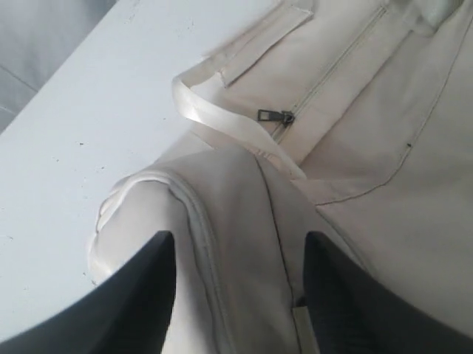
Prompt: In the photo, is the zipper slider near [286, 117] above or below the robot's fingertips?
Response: above

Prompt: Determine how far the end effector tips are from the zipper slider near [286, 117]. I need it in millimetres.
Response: 224

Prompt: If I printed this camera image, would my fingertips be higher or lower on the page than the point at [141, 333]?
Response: higher

